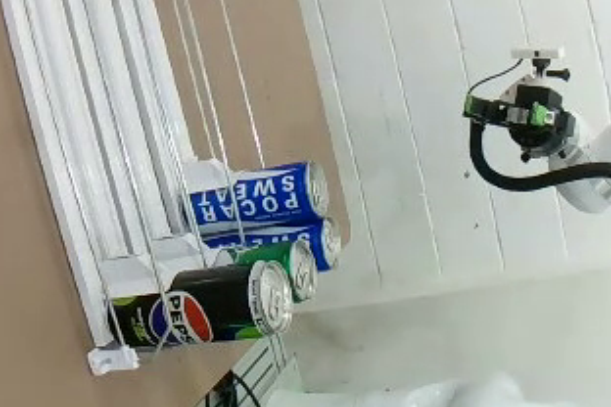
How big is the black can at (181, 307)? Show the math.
Real size: about 13.6 cm
Edges: (113, 315), (290, 296)
Apparent size = sqrt((290 - 113)^2 + (315 - 296)^2) = 178 px
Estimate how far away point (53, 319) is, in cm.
49.6
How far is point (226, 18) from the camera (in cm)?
82.6
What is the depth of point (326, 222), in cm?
63.2
